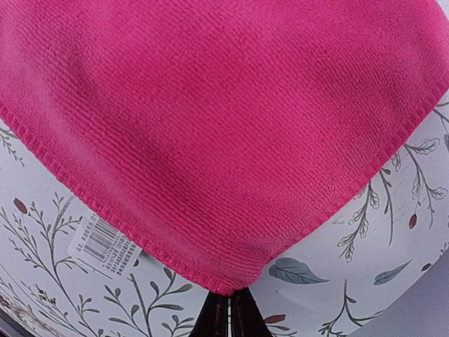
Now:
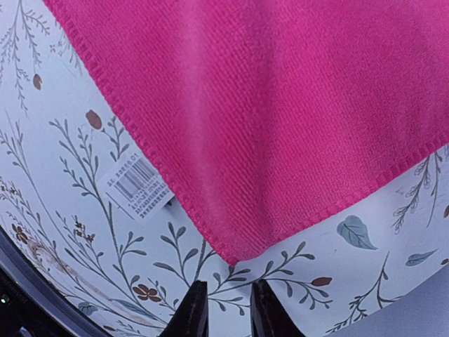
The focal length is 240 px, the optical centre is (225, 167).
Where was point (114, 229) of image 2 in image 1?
[67, 293]
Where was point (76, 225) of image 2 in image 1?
[39, 292]
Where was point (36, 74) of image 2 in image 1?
out of view
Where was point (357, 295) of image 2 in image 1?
[324, 322]
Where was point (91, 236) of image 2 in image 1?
[53, 300]
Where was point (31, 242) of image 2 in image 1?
[12, 307]
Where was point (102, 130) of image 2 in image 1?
[29, 214]
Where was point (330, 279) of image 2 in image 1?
[284, 315]
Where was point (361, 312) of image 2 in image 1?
[337, 334]
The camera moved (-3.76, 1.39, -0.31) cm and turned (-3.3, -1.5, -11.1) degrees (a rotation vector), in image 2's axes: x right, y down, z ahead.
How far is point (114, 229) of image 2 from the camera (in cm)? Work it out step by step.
Match in image 1: (67, 293)
Lens distortion: too large to triangulate
Estimated depth ~ 10.2 cm
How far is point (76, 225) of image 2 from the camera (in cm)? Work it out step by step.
Match in image 1: (39, 292)
Lens distortion: too large to triangulate
Estimated depth ~ 10.3 cm
